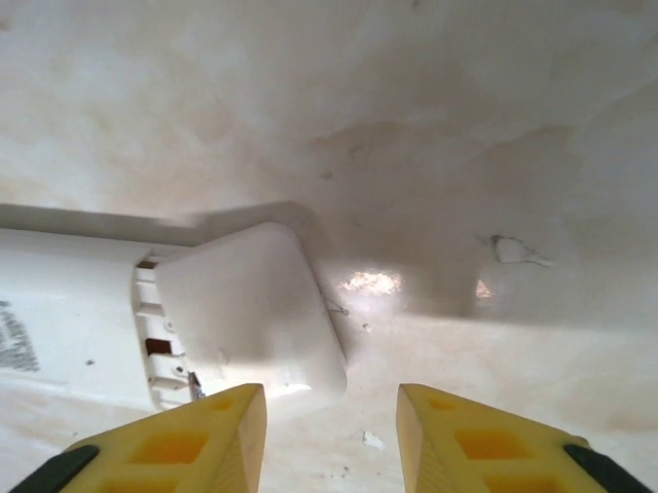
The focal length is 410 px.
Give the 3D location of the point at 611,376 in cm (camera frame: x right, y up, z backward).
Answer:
(7.7, -3.4, -11.0)

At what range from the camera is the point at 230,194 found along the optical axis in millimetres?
106

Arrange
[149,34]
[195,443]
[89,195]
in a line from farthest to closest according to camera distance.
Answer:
1. [89,195]
2. [149,34]
3. [195,443]

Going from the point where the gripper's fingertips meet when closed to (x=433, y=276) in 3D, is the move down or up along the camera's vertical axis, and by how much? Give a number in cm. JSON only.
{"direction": "up", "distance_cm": 2.8}

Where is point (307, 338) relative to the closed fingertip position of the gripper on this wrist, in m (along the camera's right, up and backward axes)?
(-0.007, 0.011, -0.019)

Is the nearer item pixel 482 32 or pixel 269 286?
pixel 482 32

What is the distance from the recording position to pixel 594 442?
11.9cm

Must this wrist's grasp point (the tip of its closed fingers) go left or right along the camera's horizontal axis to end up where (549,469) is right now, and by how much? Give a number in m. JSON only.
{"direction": "right", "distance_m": 0.031}

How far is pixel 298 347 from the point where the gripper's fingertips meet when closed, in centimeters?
2.3

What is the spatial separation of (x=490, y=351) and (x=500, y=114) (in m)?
0.064

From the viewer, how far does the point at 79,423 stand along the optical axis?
6.17 inches

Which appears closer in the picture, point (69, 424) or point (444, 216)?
point (444, 216)

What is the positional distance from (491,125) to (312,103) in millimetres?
41

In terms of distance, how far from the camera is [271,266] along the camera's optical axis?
4.19 inches

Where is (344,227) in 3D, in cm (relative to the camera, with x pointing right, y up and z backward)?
(0.4, 0.6, -10.5)

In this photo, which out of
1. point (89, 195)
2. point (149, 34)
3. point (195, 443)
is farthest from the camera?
point (89, 195)

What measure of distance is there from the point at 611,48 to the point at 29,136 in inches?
5.58

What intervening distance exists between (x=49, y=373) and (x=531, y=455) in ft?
0.424

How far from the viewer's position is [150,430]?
2.73 inches

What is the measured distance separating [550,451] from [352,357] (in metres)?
0.066

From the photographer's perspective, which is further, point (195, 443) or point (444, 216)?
point (444, 216)

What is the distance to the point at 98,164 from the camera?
0.359 feet

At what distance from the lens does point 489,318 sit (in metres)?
0.109

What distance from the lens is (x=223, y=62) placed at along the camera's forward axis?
9.3 cm

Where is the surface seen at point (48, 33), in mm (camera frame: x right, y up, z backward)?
(-68, 53, -97)

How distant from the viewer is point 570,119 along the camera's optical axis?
3.39 inches
